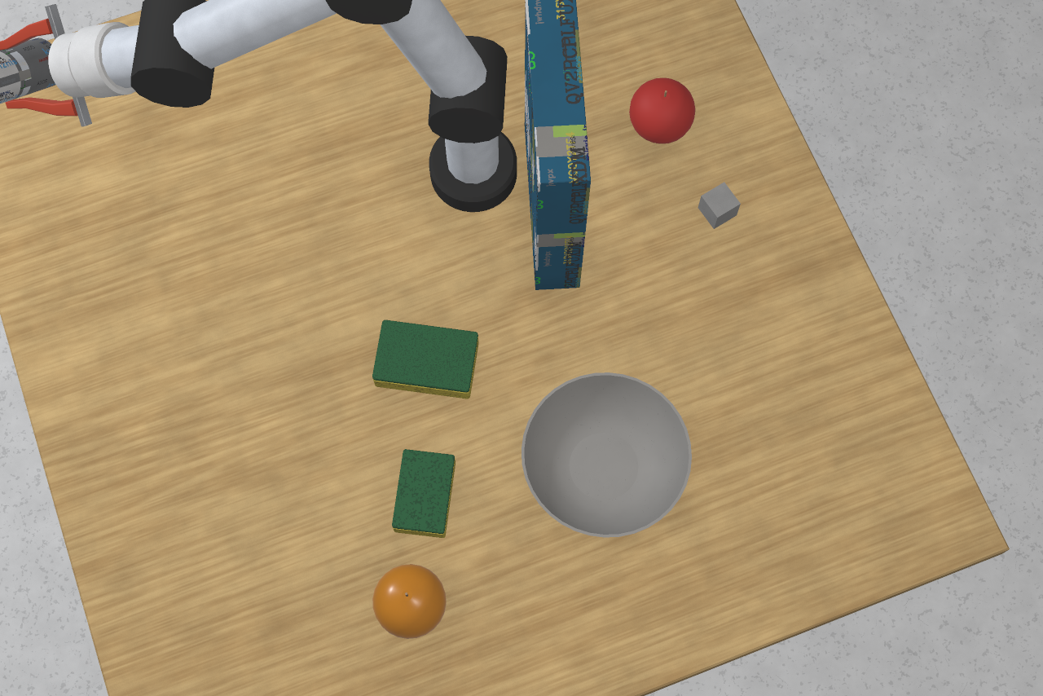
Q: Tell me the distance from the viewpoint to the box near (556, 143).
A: 1.40 m
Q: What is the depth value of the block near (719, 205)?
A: 1.65 m
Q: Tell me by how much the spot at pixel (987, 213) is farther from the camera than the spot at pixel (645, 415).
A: 0.90 m
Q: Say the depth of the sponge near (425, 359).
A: 1.59 m
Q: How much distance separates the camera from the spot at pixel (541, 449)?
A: 1.56 m
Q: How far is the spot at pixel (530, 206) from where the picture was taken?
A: 1.67 m
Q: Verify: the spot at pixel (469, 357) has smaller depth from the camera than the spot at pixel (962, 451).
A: yes
